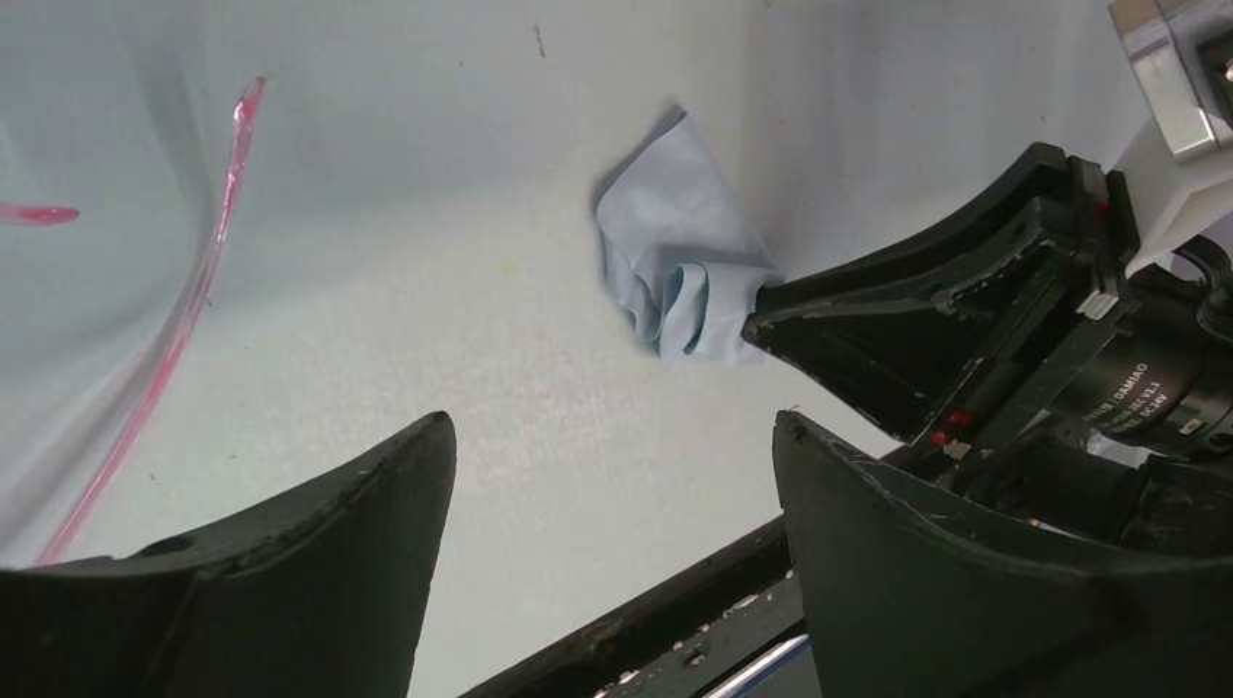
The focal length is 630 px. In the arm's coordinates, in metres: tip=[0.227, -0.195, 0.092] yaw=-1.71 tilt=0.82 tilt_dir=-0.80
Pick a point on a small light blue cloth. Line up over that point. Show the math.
Small light blue cloth: at (687, 261)
Spot straight below the gripper: (479, 349)
Error right in the image ≈ 0.091 m
Error up in the image ≈ 0.025 m
Image right, in the arm's axes = (cos(yaw), sin(yaw)) = (cos(-1.71), sin(-1.71)) = (-0.139, -0.990)
Image up, in the arm's axes = (-sin(yaw), cos(yaw)) = (0.990, -0.139)
Move = error right · image right + error up · image up = 0.091 · (-0.139, -0.990) + 0.025 · (0.990, -0.139) = (0.012, -0.094) m
Target = tip + move = (0.227, -0.195) + (0.012, -0.094) = (0.239, -0.289) m
Distance to move = √(0.012² + (-0.094)²) = 0.095 m
Already lined up (within 0.02 m)? 0.095 ≥ 0.02, so no
